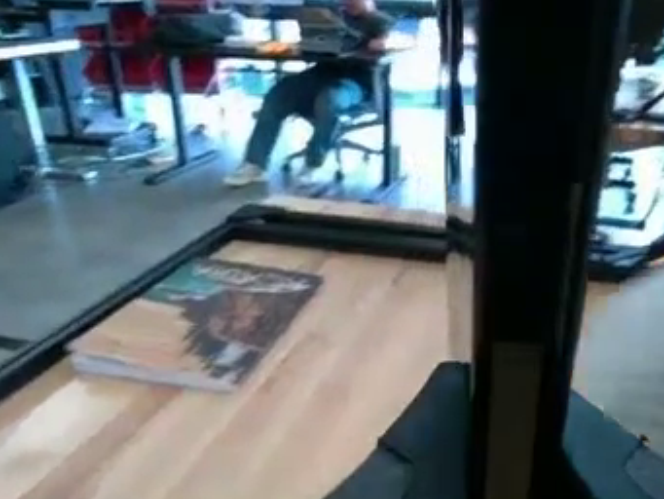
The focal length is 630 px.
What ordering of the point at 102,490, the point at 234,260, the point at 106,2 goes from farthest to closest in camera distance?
the point at 106,2
the point at 234,260
the point at 102,490

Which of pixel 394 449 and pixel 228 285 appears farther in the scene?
pixel 228 285

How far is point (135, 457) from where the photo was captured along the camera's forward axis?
1.528ft

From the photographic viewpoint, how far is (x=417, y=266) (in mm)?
750

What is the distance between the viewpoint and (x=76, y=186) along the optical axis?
4.36 metres

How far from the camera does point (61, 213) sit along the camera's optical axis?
12.708 feet

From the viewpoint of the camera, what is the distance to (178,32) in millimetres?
4258

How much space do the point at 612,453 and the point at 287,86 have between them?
4239mm

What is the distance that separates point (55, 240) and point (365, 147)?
6.137ft

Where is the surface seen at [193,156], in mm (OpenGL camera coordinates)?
(-978, 666, -4887)

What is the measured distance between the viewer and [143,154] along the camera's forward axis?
193.16 inches

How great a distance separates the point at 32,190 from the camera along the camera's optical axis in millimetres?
4299

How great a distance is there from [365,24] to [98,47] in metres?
2.13

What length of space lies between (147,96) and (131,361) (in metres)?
4.86

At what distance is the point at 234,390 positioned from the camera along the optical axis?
0.53 m

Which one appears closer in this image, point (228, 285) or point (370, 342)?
point (370, 342)

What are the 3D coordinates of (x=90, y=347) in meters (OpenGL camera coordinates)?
(-0.204, -0.086, -0.580)

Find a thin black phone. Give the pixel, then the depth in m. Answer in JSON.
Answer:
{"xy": [505, 227], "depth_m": 0.058}
